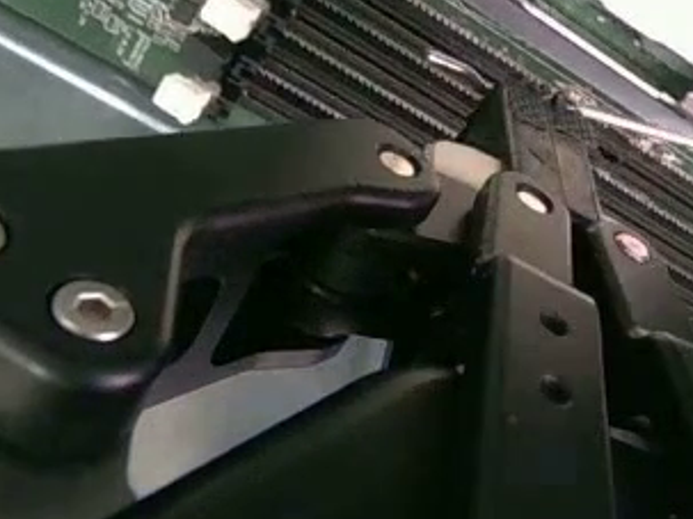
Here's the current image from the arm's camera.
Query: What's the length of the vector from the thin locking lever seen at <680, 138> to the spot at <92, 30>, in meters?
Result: Best guess: 0.118m.
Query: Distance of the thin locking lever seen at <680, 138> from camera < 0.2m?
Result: yes
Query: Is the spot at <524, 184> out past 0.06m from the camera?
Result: yes
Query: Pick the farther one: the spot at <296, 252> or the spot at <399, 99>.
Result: The more distant is the spot at <399, 99>.
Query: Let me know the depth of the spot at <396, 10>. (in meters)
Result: That's 0.164m.
